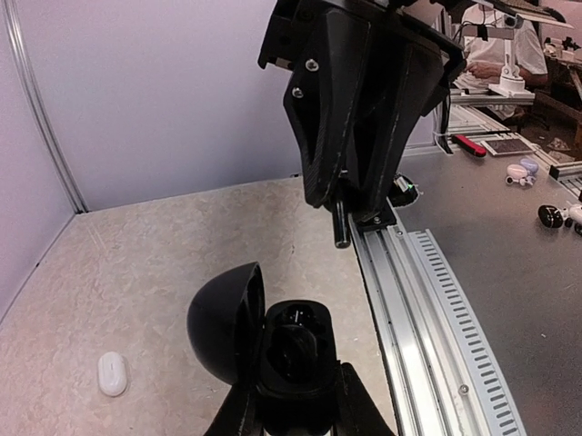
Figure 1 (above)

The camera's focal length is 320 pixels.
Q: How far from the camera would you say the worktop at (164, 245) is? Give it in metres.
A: 0.581
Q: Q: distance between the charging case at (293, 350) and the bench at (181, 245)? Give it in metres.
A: 0.524
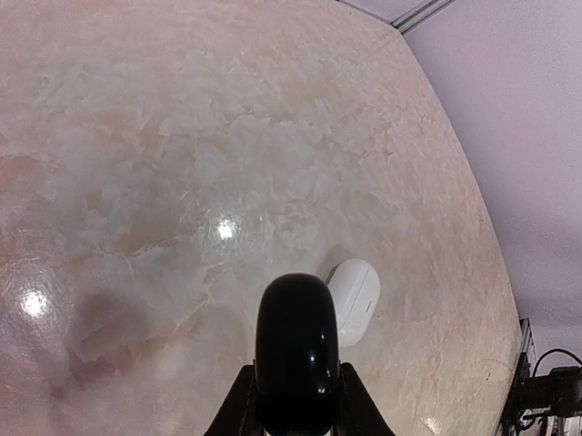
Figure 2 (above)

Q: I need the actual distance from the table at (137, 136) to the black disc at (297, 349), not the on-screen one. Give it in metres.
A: 0.152
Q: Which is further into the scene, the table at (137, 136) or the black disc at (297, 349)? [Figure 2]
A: table
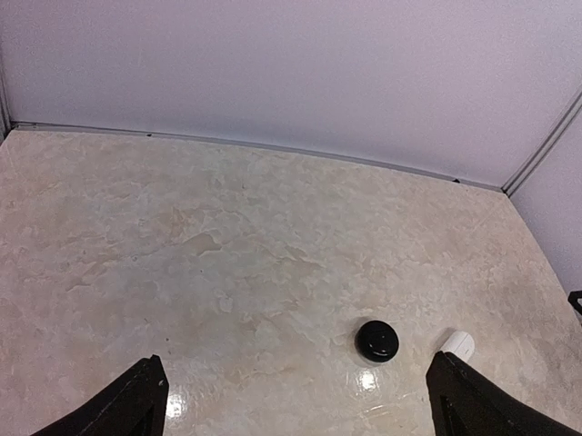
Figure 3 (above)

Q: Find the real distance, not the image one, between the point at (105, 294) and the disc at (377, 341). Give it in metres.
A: 0.282
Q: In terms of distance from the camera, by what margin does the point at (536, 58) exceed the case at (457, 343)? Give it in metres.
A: 0.130
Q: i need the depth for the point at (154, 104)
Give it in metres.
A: 0.449
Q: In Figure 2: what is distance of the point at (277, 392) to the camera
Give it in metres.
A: 0.065
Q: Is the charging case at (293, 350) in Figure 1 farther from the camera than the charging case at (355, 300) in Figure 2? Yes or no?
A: No
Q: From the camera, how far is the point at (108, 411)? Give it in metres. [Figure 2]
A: 0.113
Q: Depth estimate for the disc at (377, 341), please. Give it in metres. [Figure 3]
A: 0.317
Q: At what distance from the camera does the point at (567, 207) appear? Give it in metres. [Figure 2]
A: 0.481
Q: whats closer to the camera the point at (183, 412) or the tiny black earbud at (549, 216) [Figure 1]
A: point at (183, 412)
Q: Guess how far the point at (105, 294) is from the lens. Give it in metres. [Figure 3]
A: 0.276
